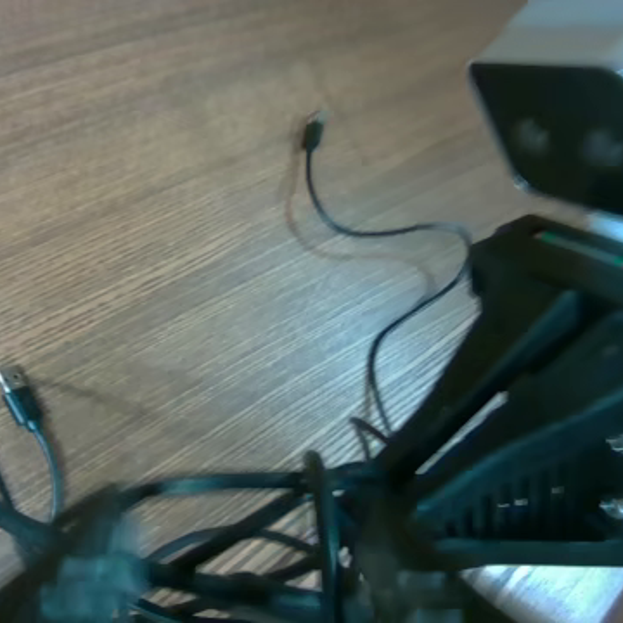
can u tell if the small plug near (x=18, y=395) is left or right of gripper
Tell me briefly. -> Should be left.
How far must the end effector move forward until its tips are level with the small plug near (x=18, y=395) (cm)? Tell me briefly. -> Approx. 15.9 cm.
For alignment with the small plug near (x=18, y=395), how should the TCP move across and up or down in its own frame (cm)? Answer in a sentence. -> Shift 11.5 cm to the left and 8.6 cm down.
